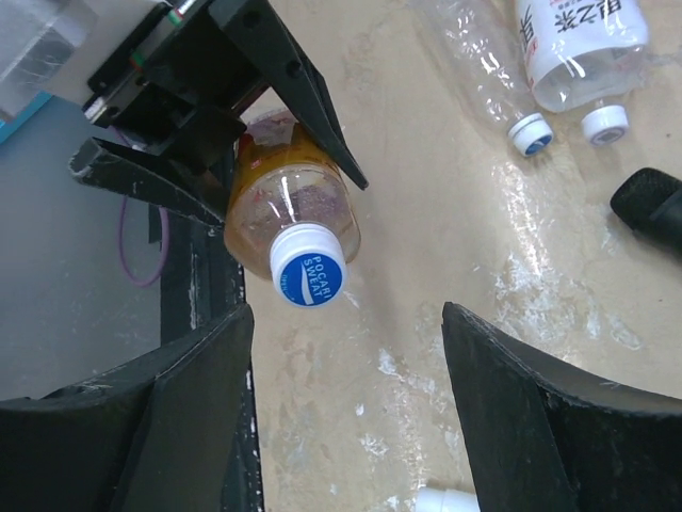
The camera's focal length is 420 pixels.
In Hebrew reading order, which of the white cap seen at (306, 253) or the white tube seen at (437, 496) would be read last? the white cap
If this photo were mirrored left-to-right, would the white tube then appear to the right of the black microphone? yes
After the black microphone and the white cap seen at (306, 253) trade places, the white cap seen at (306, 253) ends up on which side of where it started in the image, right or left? right
